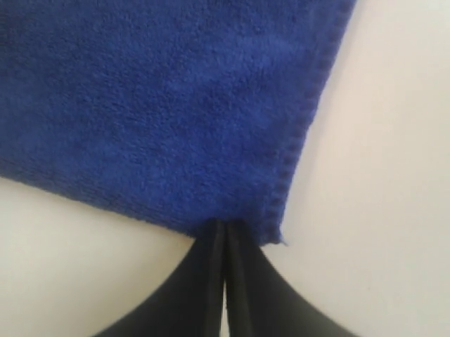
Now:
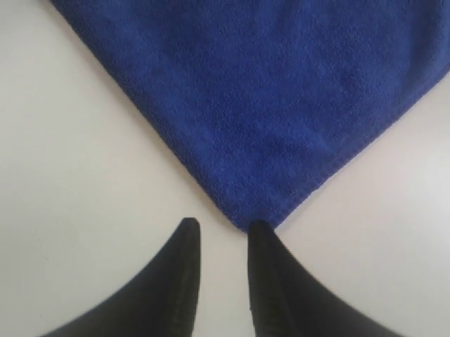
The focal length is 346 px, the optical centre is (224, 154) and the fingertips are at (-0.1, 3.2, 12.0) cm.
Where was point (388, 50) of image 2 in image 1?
out of view
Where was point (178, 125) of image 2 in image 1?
[60, 166]
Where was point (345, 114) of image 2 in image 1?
out of view
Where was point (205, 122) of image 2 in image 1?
[97, 134]
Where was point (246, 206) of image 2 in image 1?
[224, 213]
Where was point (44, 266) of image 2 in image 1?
out of view
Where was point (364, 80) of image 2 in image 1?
out of view
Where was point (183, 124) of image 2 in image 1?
[67, 160]
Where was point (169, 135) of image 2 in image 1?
[57, 186]
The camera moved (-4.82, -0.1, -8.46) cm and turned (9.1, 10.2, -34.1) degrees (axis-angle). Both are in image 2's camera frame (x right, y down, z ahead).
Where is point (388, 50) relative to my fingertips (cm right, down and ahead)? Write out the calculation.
Same point in image 1: out of view, so can't triangulate
Estimated depth ~ 21.3 cm
Right of the camera = (x - centre x) * depth / focal length = (388 - 224) * 21.3 / 346 = 10.1 cm
Down from the camera = (y - centre y) * depth / focal length = (50 - 154) * 21.3 / 346 = -6.4 cm
Offset = (right, down, depth) - fingertips = (10.1, -6.4, 21.3) - (-0.1, 3.2, 12.0) = (10.2, -9.6, 9.3) cm
Between the fingers? no
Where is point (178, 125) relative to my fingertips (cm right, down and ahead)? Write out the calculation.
Same point in image 1: (60, 166)
Lens distortion: small
Without the rotation = (60, 166) rotated by (-9.1, -10.2, 34.1) degrees = (-11, 99)
Parallax in x = -11 - 178 = -189 px
Pixels from centre = -11 - 224 = -235 px
Depth = (focal length * move right - pixels from centre * move ahead) / parallax = (346 * (-4.82) - (-235) * (-8.46)) / (-189) = (-1667.72 - 1988.1) / (-189) = -3655.82 / (-189) = 19.3 cm
Right of the camera = (x - centre x) * depth / focal length = (178 - 224) * 19.3 / 346 = -2.6 cm
Down from the camera = (y - centre y) * depth / focal length = (125 - 154) * 19.3 / 346 = -1.6 cm
Offset = (right, down, depth) - fingertips = (-2.6, -1.6, 19.3) - (-0.1, 3.2, 12.0) = (-2.5, -4.8, 7.3) cm
Between the fingers? no
